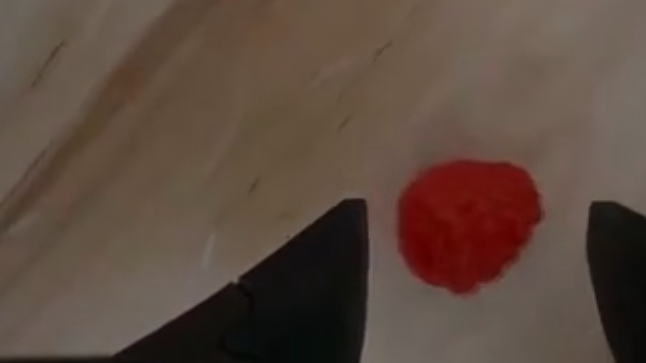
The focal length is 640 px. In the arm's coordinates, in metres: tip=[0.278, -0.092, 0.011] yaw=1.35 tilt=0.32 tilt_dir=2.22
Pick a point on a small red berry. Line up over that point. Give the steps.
Small red berry: pixel (468, 223)
Spot straight below the gripper: (475, 233)
Error right in the picture: about -0.002 m
Error up in the picture: about 0.003 m
Picture right, in the arm's axes = (cos(yaw), sin(yaw)) = (cos(1.35), sin(1.35)) = (0.219, 0.976)
Picture up, in the arm's axes = (-sin(yaw), cos(yaw)) = (-0.976, 0.219)
Move = error right * picture right + error up * picture up = -0.002 * (0.219, 0.976) + 0.003 * (-0.976, 0.219) = (-0.003, -0.001) m
Goal = tip + move = (0.278, -0.092) + (-0.003, -0.001) = (0.275, -0.093) m
Distance to move = sqrt((-0.003)^2 + (-0.001)^2) = 0.003 m
Lined up to begin with (within 0.02 m)? 0.003 < 0.02, so yes
